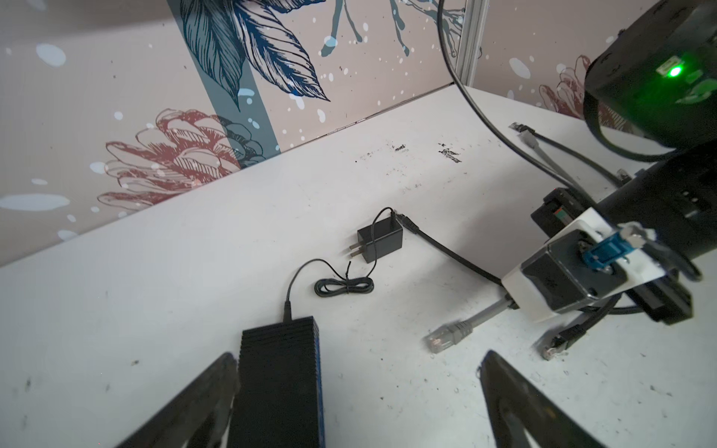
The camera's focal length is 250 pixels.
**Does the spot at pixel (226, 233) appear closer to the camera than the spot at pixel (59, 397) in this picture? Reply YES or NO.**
NO

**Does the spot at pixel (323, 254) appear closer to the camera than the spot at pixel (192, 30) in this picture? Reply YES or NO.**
YES

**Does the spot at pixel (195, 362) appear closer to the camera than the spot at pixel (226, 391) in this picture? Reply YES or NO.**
NO

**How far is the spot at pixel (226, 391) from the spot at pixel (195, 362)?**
About 20.2 centimeters.

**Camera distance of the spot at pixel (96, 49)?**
About 33.7 centimeters.

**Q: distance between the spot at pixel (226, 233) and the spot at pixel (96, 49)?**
I get 28.4 centimeters.

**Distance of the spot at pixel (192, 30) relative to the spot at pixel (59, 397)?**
They're about 44.7 centimeters apart.

